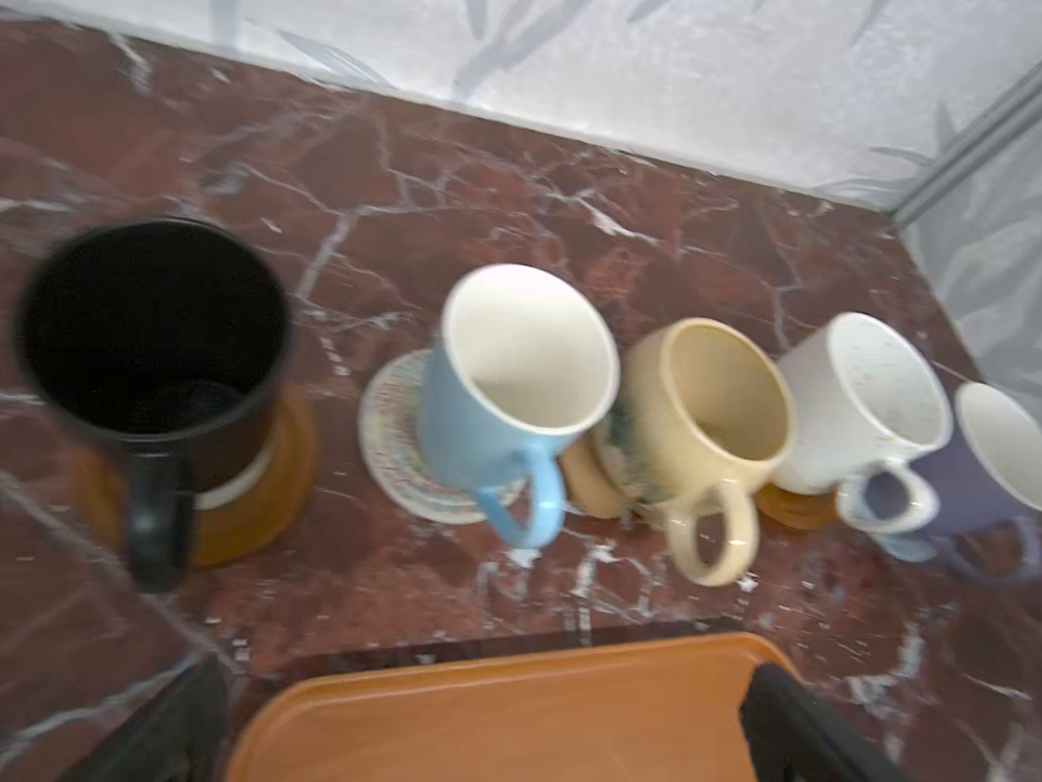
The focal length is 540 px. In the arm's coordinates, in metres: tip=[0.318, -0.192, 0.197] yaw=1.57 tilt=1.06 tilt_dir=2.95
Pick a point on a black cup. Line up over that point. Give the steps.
Black cup: at (152, 314)
Spot straight below the gripper: (343, 736)
Gap right in the image ≈ -0.109 m
Gap up in the image ≈ 0.148 m
Image right, in the arm's axes = (cos(yaw), sin(yaw)) = (cos(1.57), sin(1.57)) = (0.001, 1.000)
Image up, in the arm's axes = (-sin(yaw), cos(yaw)) = (-1.000, 0.001)
Move = gap right × image right + gap up × image up = -0.109 × (0.001, 1.000) + 0.148 × (-1.000, 0.001) = (-0.148, -0.109) m
New position = tip + move = (0.318, -0.192) + (-0.148, -0.109) = (0.170, -0.301) m
Distance to move = √((-0.148)² + (-0.109)²) = 0.184 m
Lined up before moving (within 0.02 m)? 0.184 ≥ 0.02, so no
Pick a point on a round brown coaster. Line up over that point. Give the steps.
Round brown coaster: at (238, 526)
Spot straight below the gripper: (343, 736)
Gap right in the image ≈ -0.061 m
Gap up in the image ≈ 0.082 m
Image right, in the arm's axes = (cos(yaw), sin(yaw)) = (cos(1.57), sin(1.57)) = (0.001, 1.000)
Image up, in the arm's axes = (-sin(yaw), cos(yaw)) = (-1.000, 0.001)
Move = gap right × image right + gap up × image up = -0.061 × (0.001, 1.000) + 0.082 × (-1.000, 0.001) = (-0.082, -0.061) m
New position = tip + move = (0.318, -0.192) + (-0.082, -0.061) = (0.236, -0.253) m
Distance to move = √((-0.082)² + (-0.061)²) = 0.102 m
Lined up before moving (within 0.02 m)? 0.102 ≥ 0.02, so no
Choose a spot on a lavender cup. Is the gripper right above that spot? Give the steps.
Lavender cup: at (1004, 486)
Spot straight below the gripper: (343, 736)
Gap right in the image ≈ 0.378 m
Gap up in the image ≈ 0.121 m
Image right, in the arm's axes = (cos(yaw), sin(yaw)) = (cos(1.57), sin(1.57)) = (0.001, 1.000)
Image up, in the arm's axes = (-sin(yaw), cos(yaw)) = (-1.000, 0.001)
Move = gap right × image right + gap up × image up = 0.378 × (0.001, 1.000) + 0.121 × (-1.000, 0.001) = (-0.121, 0.378) m
New position = tip + move = (0.318, -0.192) + (-0.121, 0.378) = (0.197, 0.186) m
Distance to move = √((-0.121)² + 0.378²) = 0.397 m
Lined up (within 0.02 m)? 0.397 ≥ 0.02, so no
